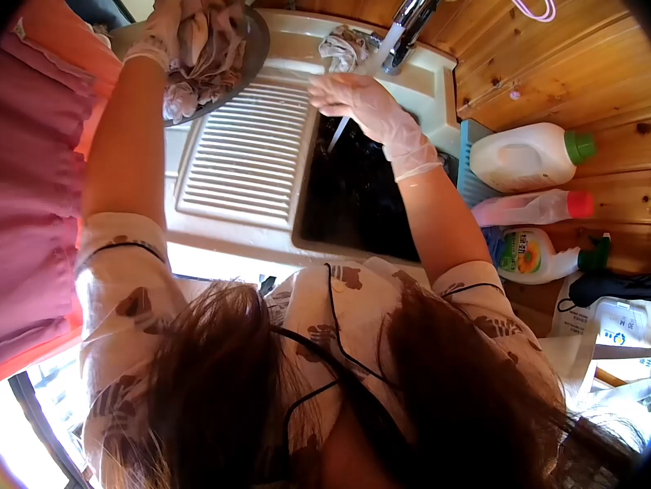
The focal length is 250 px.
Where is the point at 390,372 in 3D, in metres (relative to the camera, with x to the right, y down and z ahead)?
(0.049, 0.094, 0.164)

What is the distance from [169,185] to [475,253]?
0.524 metres

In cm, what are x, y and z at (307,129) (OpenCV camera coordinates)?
(-3.6, -22.7, 45.9)

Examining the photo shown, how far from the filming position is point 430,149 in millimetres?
266

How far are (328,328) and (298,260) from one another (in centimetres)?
21.6

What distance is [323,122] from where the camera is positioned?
1.803ft

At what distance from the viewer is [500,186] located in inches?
16.54

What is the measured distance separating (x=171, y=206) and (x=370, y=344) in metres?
0.425

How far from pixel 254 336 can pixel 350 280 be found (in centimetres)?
15.3

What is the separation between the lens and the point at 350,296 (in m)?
0.265

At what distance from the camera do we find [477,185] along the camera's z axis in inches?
17.75

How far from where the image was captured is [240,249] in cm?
42.3

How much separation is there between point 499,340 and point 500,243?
14.77 inches

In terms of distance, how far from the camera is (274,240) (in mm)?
436

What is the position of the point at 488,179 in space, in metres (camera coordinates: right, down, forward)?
(0.344, -0.134, 0.433)

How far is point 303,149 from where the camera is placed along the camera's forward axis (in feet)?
1.490

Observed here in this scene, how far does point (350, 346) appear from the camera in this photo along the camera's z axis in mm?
195
